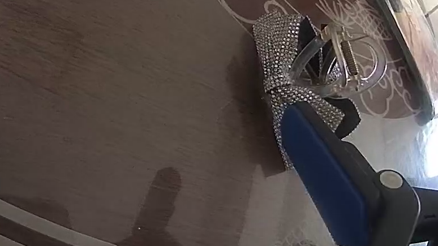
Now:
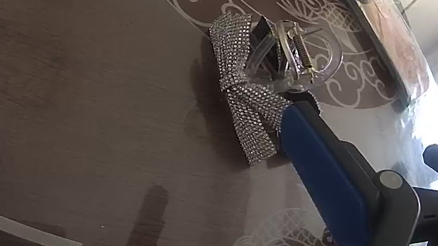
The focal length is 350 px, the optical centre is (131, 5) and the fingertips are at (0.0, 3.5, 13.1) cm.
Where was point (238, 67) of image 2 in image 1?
[283, 68]
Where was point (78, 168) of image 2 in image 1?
[117, 165]
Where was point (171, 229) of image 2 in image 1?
[206, 233]
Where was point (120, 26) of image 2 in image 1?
[165, 17]
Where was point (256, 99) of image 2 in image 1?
[299, 103]
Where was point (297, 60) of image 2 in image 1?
[345, 66]
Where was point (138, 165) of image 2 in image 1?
[177, 165]
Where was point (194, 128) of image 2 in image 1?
[236, 129]
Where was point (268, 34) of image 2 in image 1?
[315, 37]
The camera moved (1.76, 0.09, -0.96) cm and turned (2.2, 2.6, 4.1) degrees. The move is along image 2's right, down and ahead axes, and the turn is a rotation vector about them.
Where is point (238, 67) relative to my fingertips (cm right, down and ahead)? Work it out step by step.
Match in image 1: (283, 68)
Lens distortion: too large to triangulate
Depth by eye ~ 18.9 cm
Right of the camera ~ 6.0 cm
Down from the camera ~ 3.5 cm
Offset = (right, down, depth) - fingertips = (6.0, 3.5, 18.9) - (0.0, 3.5, 13.1) = (6.0, 0.0, 5.8) cm
Would closing now pinch that exact spot? no
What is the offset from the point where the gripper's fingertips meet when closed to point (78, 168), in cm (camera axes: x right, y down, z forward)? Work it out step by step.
Match in image 1: (117, 165)
Lens distortion: too large to triangulate
Depth by eye ~ 15.1 cm
Right of the camera ~ -2.5 cm
Down from the camera ~ 7.7 cm
Offset = (right, down, depth) - fingertips = (-2.5, 7.7, 15.1) - (0.0, 3.5, 13.1) = (-2.5, 4.2, 2.0) cm
Would closing now pinch that exact spot? no
